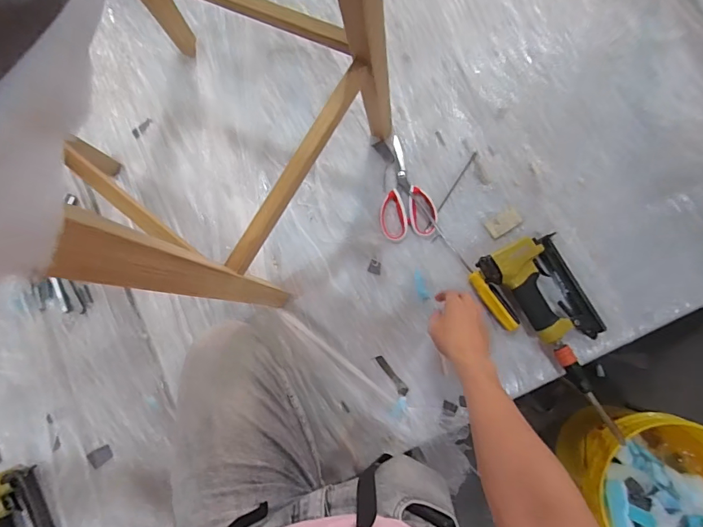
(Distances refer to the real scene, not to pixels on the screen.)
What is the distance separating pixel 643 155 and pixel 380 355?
57.0 centimetres

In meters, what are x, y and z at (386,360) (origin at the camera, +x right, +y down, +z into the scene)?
(0.060, 0.166, 0.736)

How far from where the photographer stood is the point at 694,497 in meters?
0.903

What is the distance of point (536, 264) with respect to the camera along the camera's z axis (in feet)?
2.355

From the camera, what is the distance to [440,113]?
78.9 cm

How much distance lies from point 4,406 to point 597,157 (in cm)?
115.6

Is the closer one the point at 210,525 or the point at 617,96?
the point at 210,525

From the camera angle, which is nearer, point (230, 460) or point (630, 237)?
point (230, 460)

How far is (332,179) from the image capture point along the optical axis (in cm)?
78.2

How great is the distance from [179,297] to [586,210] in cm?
73.4

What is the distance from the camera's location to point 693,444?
98.0cm

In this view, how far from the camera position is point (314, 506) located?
508 millimetres

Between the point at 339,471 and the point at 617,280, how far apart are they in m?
0.564

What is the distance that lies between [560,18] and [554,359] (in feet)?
2.079

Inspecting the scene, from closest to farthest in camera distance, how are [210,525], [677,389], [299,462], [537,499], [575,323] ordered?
[537,499] < [210,525] < [299,462] < [575,323] < [677,389]

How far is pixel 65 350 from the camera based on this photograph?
810mm

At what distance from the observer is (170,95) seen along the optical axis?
858 millimetres

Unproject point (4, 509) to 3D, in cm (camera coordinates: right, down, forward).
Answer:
(-59.6, 42.4, 76.4)

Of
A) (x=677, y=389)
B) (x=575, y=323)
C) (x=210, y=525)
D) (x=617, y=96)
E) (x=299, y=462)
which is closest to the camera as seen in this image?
(x=210, y=525)

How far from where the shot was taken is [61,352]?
80.9 centimetres

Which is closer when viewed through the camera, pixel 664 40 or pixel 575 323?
pixel 575 323

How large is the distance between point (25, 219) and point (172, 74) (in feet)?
2.448

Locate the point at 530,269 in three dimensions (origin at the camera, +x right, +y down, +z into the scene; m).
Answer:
(0.293, 0.011, 0.697)
